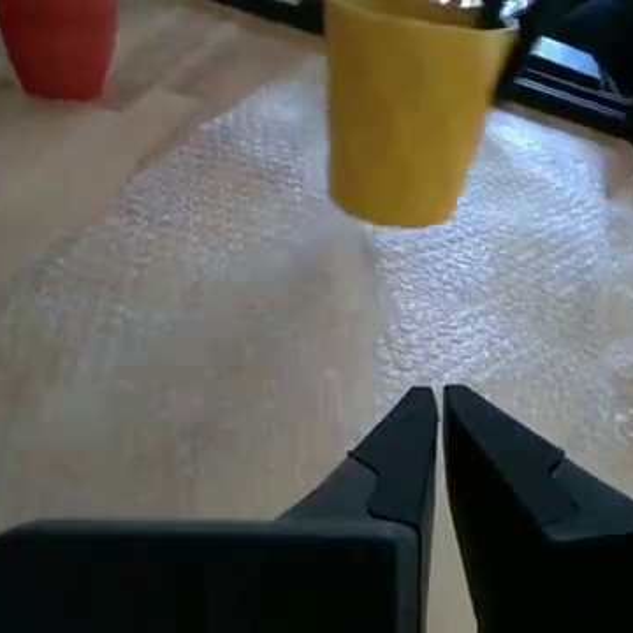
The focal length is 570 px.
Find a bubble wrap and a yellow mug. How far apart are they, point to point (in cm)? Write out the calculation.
Bubble wrap: at (159, 380), depth ≈ 25.4 cm
Yellow mug: at (414, 62), depth ≈ 24.3 cm
Difference across the image ≈ 17.8 cm
Depth difference = 25.4 − 24.3 = 1.1 cm
Distance = √(difference across the image² + depth difference²) = √(17.8² + 1.1²) = 17.8 cm
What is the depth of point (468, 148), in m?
0.287
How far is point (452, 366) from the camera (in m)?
0.309
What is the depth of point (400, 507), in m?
0.062
